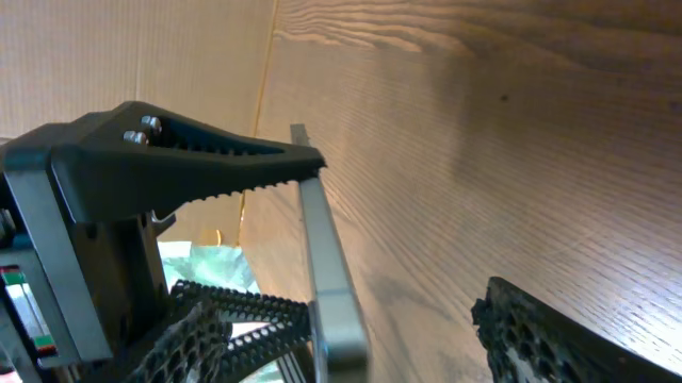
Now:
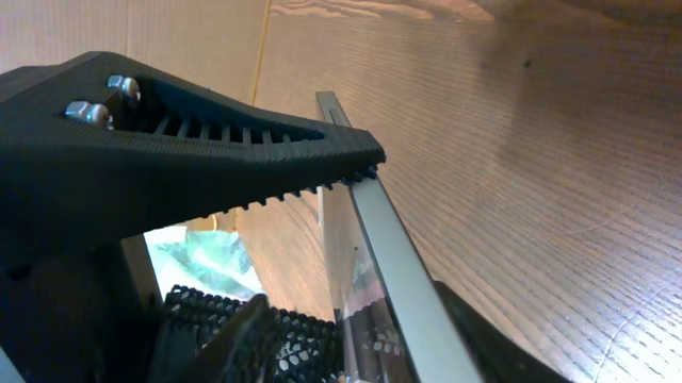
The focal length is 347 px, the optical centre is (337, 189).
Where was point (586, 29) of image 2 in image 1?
[553, 69]
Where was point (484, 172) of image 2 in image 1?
[468, 196]
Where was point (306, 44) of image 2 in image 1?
[307, 68]
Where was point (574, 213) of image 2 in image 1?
[547, 236]
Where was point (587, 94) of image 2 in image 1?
[556, 127]
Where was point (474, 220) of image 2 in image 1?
[460, 241]
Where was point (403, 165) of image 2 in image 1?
[396, 187]
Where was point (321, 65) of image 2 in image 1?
[320, 89]
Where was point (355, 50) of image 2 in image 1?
[352, 77]
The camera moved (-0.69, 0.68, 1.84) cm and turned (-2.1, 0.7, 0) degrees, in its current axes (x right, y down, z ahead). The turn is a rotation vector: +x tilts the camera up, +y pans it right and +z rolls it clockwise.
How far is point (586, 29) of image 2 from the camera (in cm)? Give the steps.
Same point in image 1: (553, 69)
Lens distortion: small
Without the rotation = (553, 69) rotated by (2.1, -0.7, 0) degrees = (550, 56)
Parallax in x = 550 - 586 = -36 px
Pixels from centre = 550 - 337 = 213 px
Depth = (focal length * move right - pixels from centre * move ahead) / parallax = (347 * (-0.69) - 213 * 1.84) / (-36) = (-239.43 - 391.92) / (-36) = -631.35 / (-36) = 17.5 cm
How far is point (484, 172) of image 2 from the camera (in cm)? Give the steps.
Same point in image 1: (468, 196)
Lens distortion: small
Without the rotation = (468, 196) rotated by (2.1, -0.7, 0) degrees = (463, 183)
Parallax in x = 463 - 484 = -21 px
Pixels from centre = 463 - 337 = 126 px
Depth = (focal length * move right - pixels from centre * move ahead) / parallax = (347 * (-0.69) - 126 * 1.84) / (-21) = (-239.43 - 231.84) / (-21) = -471.27 / (-21) = 22.4 cm
